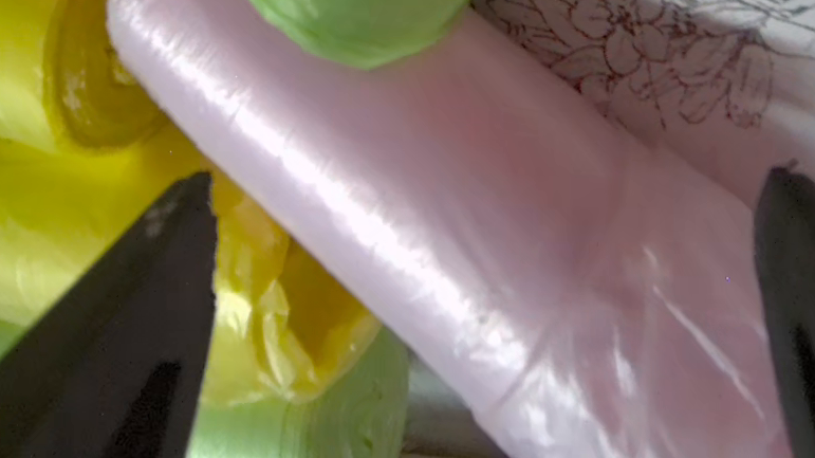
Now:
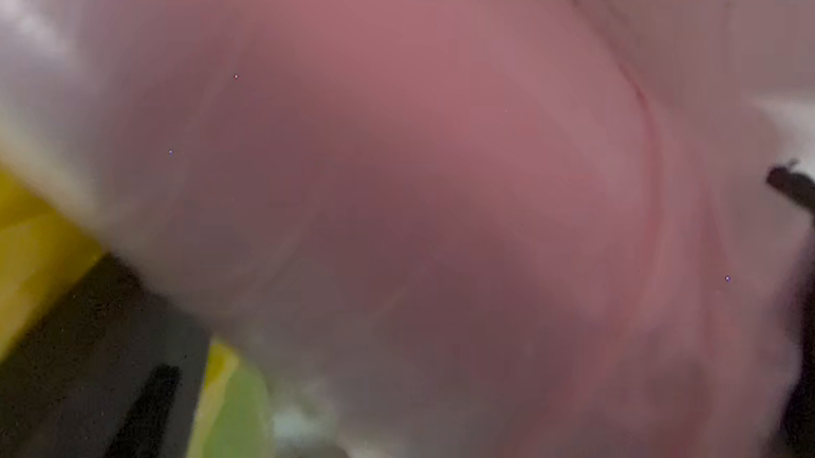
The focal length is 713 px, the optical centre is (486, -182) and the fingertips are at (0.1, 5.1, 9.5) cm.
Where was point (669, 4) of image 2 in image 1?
[671, 141]
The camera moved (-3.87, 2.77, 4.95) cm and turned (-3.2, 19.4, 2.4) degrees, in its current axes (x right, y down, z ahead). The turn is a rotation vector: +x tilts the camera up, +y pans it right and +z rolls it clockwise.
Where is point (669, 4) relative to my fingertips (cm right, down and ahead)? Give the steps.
In image 1: (671, 141)
Lens distortion: small
Without the rotation = (671, 141) rotated by (3.2, -19.4, -2.4) degrees = (436, 82)
Shift in x = 436 - 669 = -233 px
Pixels from centre = 436 - 486 = -50 px
Depth = (focal length · move right - pixels from centre · move ahead) / shift = (713 · (-3.87) - (-50) · 4.95) / (-233) = (-2759.31 - (-247.5)) / (-233) = -2511.81 / (-233) = 10.8 cm
Right of the camera ≈ 2.8 cm
Down from the camera ≈ 2.6 cm
Offset = (right, down, depth) - fingertips = (2.8, 2.6, 10.8) - (0.1, 5.1, 9.5) = (2.7, -2.5, 1.3) cm
Would the fingertips close on that exact spot? no
